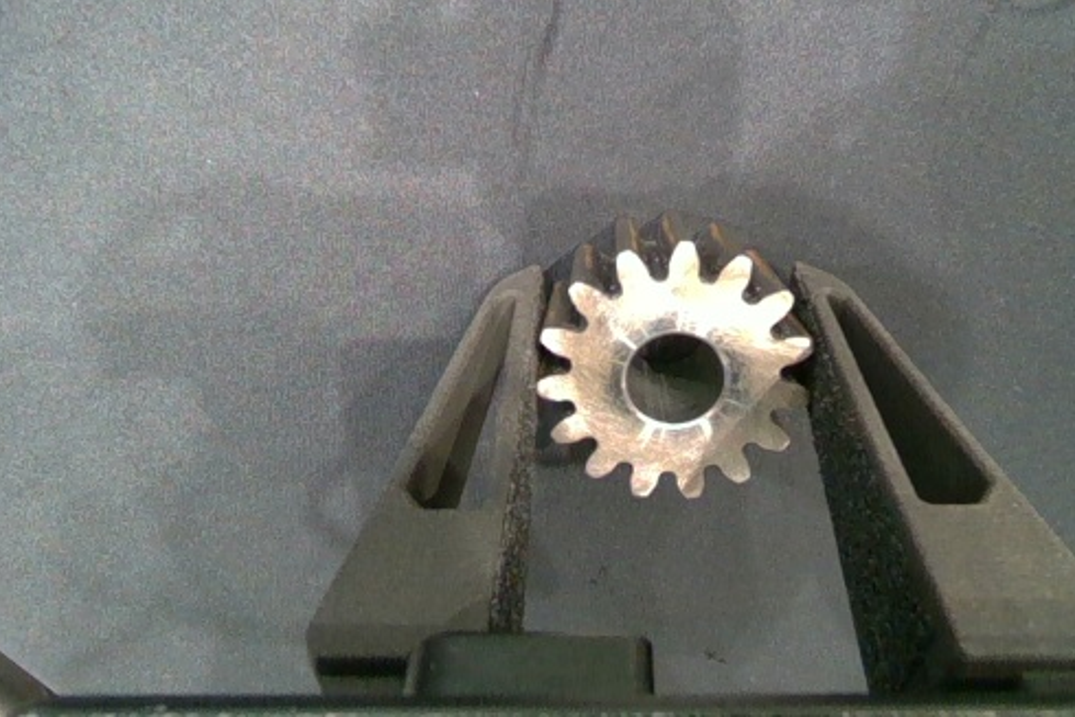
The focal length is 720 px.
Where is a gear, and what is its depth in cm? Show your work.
Pixel: (672, 384)
Edge pixels: (548, 350), (794, 362)
Size in the image = sqrt((794 - 548)^2 + (362 - 350)^2) = 246 px
Physical size ≈ 3.5 cm
Depth = focal length * physical size / size in the image = 720 * 3.5 / 246 = 10.2 cm
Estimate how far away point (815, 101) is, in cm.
11.5
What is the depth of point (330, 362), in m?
0.130
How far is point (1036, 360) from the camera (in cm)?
13.1
